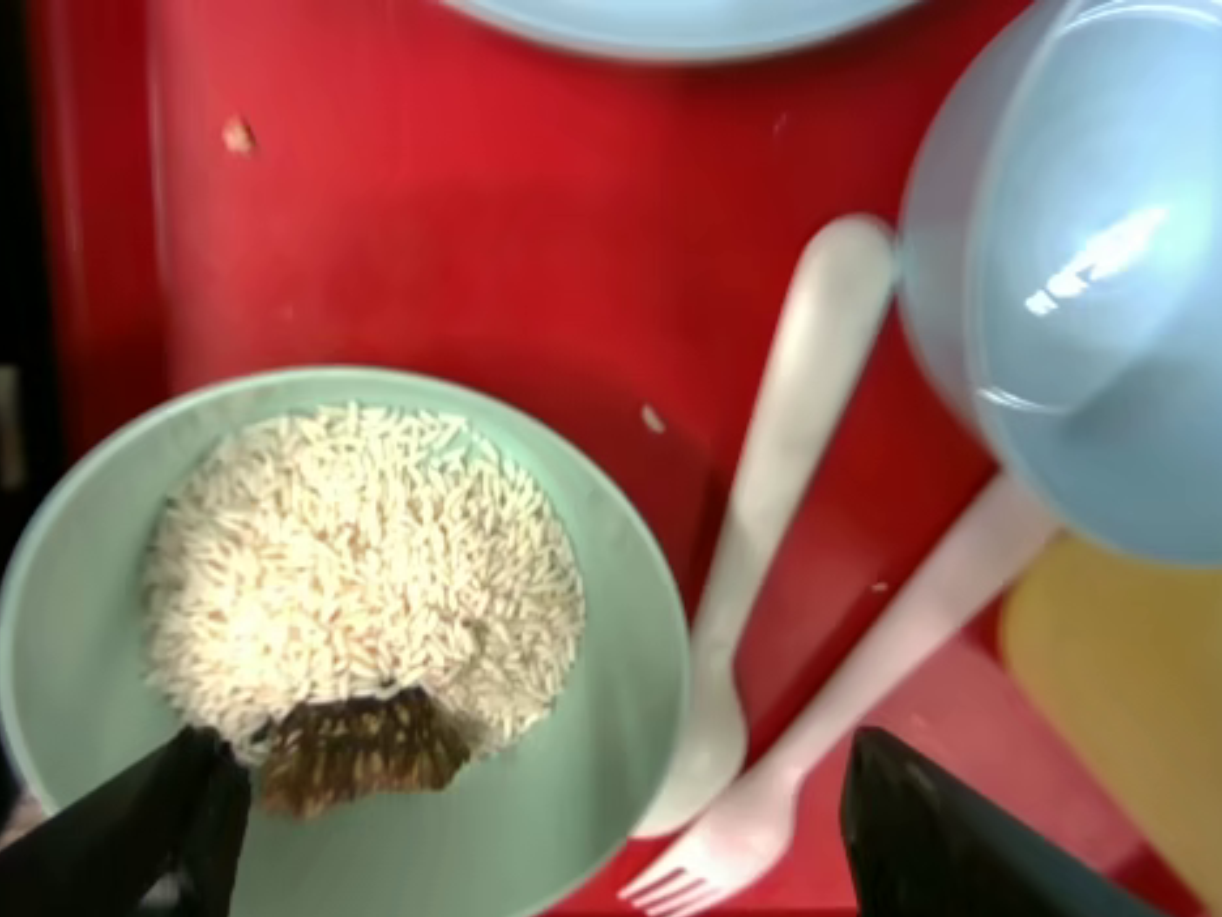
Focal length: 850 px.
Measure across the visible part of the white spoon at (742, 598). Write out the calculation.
True size: about 15.6 cm
Opposite edges: (668, 833), (863, 218)
Size in the image = sqrt((863 - 668)^2 + (833 - 218)^2) = 645 px
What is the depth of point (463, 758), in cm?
19.2
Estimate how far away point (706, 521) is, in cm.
19.7
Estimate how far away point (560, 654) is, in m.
0.192
